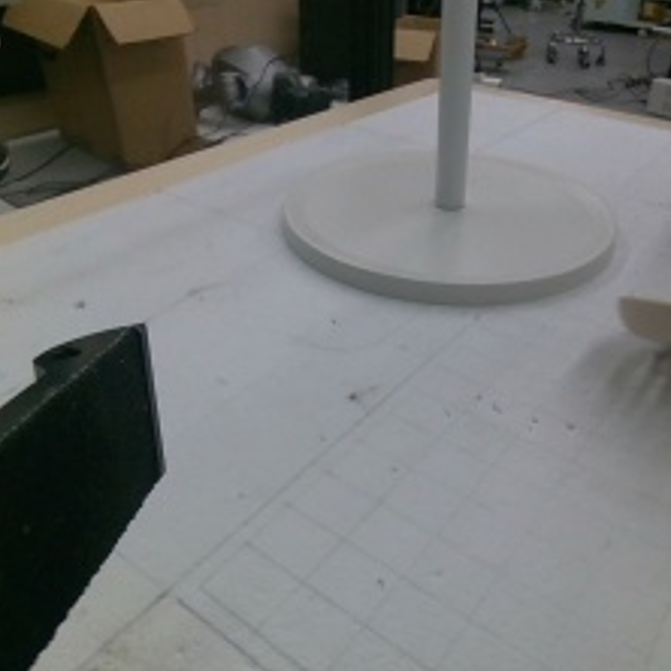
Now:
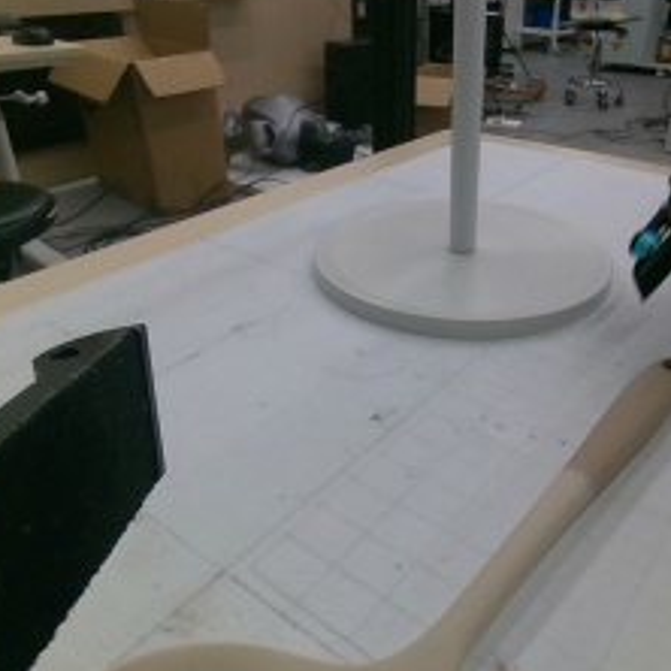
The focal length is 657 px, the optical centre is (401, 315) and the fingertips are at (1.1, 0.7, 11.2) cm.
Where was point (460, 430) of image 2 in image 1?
[452, 412]
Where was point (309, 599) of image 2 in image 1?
[272, 627]
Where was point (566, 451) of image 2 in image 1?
[574, 438]
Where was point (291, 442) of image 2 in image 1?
[254, 427]
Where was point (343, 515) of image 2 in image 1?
[314, 517]
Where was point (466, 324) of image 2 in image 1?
[456, 289]
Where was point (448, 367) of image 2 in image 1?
[436, 337]
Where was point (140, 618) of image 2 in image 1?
[58, 656]
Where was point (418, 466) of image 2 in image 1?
[403, 457]
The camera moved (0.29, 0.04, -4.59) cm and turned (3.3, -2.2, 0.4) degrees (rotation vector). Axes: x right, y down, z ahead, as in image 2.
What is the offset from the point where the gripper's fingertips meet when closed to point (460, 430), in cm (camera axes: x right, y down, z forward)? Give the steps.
Match in image 1: (452, 412)
Lens distortion: small
Without the rotation = (452, 412) rotated by (-3.3, 2.2, -0.4) degrees = (479, 451)
Disparity in y = 451 - 430 = 21 px
Pixels from centre = 451 - 315 = 136 px
Depth = (focal length * move down - pixels from centre * move ahead) / disparity = (657 * 0.04 - 136 * (-4.59)) / 21 = (26.28 - (-624.24)) / 21 = 650.52 / 21 = 31.0 cm
Right of the camera = (x - centre x) * depth / focal length = (460 - 401) * 31.0 / 657 = 2.8 cm
Down from the camera = (y - centre y) * depth / focal length = (430 - 315) * 31.0 / 657 = 5.4 cm
From the fingertips = (right, down, depth) - fingertips = (2.8, 5.4, 31.0) - (1.1, 0.7, 11.2) = (1.7, 4.7, 19.8) cm
Would the fingertips close on that exact spot? no
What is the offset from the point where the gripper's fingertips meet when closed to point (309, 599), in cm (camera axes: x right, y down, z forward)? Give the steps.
Match in image 1: (272, 627)
Lens distortion: small
Without the rotation = (272, 627) rotated by (-3.3, 2.2, -0.4) degrees = (297, 673)
Disparity in y = 673 - 599 = 74 px
Pixels from centre = 673 - 315 = 358 px
Depth = (focal length * move down - pixels from centre * move ahead) / disparity = (657 * 0.04 - 358 * (-4.59)) / 74 = (26.28 - (-1643.22)) / 74 = 1669.5 / 74 = 22.6 cm
Right of the camera = (x - centre x) * depth / focal length = (309 - 401) * 22.6 / 657 = -3.2 cm
Down from the camera = (y - centre y) * depth / focal length = (599 - 315) * 22.6 / 657 = 9.8 cm
From the fingertips = (right, down, depth) - fingertips = (-3.2, 9.8, 22.6) - (1.1, 0.7, 11.2) = (-4.3, 9.1, 11.4) cm
Would the fingertips close on that exact spot? no
